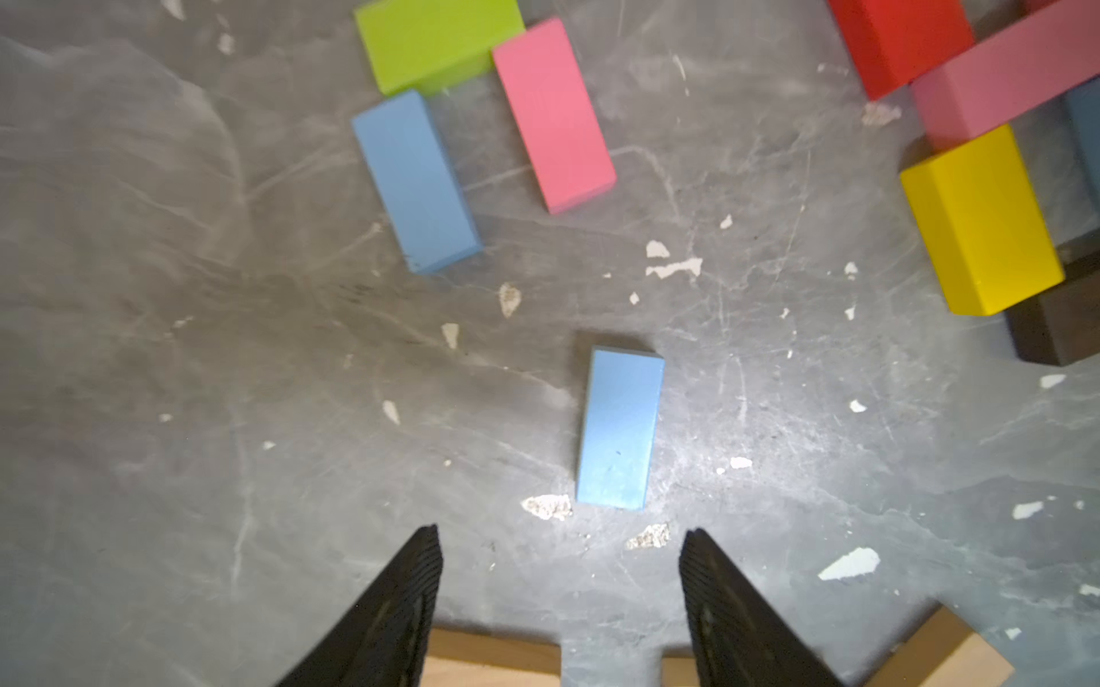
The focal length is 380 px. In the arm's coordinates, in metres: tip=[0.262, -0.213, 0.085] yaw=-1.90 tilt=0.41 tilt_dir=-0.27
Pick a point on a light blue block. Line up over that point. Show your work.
Light blue block: pixel (620, 427)
Going straight down, the gripper lands at: (557, 441)
Offset right in the image ≈ 0.025 m
Offset up in the image ≈ 0.011 m
Image right, in the arm's axes = (cos(yaw), sin(yaw)) = (cos(-1.90), sin(-1.90)) = (-0.323, -0.946)
Image up, in the arm's axes = (-sin(yaw), cos(yaw)) = (0.946, -0.323)
Move = offset right × image right + offset up × image up = 0.025 × (-0.323, -0.946) + 0.011 × (0.946, -0.323) = (0.002, -0.027) m
New position = tip + move = (0.262, -0.213) + (0.002, -0.027) = (0.264, -0.240) m
Distance to move = √(0.002² + (-0.027)²) = 0.027 m
Already lined up (within 0.02 m)? 0.027 ≥ 0.02, so no
